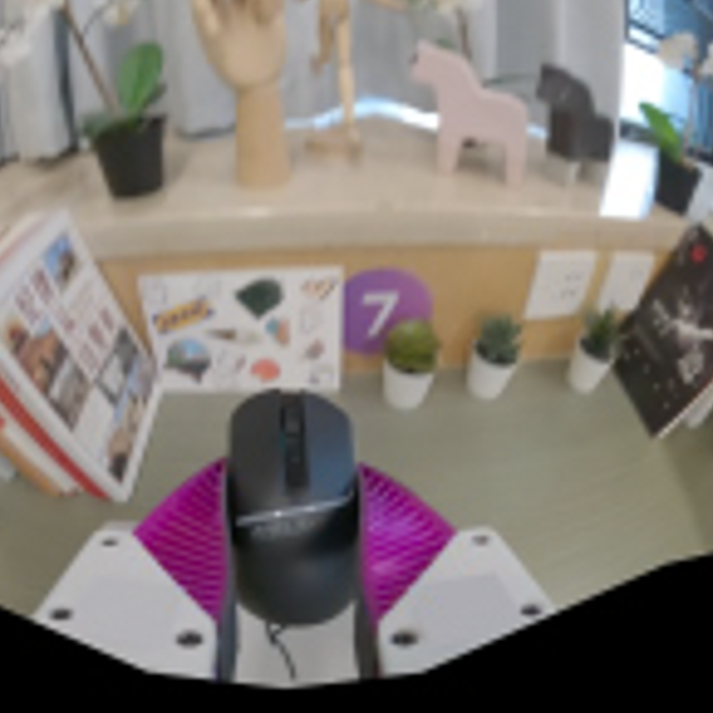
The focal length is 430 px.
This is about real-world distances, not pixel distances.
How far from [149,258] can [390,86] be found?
58.1 cm

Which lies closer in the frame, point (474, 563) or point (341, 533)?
point (474, 563)

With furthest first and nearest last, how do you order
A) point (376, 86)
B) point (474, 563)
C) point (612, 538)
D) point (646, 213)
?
point (376, 86)
point (646, 213)
point (612, 538)
point (474, 563)

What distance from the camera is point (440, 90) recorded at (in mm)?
394

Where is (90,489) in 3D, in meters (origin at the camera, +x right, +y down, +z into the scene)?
(-0.246, 0.138, 0.343)

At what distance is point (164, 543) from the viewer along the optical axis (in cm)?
9.6

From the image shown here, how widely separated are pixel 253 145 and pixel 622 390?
549mm

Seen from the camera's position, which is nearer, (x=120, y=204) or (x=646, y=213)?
(x=120, y=204)

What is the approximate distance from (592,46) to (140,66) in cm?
80.9

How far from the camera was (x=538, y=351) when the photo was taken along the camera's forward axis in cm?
53.6

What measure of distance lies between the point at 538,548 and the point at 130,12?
2.186 ft

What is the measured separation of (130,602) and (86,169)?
0.605m

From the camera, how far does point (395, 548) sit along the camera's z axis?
104 mm

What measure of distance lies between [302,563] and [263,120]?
14.99 inches

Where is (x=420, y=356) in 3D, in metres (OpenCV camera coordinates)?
(0.067, 0.001, 0.444)

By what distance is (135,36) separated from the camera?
47.5 centimetres

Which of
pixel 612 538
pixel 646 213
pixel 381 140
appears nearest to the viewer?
pixel 612 538

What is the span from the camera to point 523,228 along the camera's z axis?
0.407 metres

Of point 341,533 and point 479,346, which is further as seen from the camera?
point 479,346

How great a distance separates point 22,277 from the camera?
0.254m

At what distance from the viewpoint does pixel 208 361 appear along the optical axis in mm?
453

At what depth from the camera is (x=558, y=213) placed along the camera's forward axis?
402 mm

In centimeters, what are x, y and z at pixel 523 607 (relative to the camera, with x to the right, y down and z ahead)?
(3.9, 5.6, 7.7)
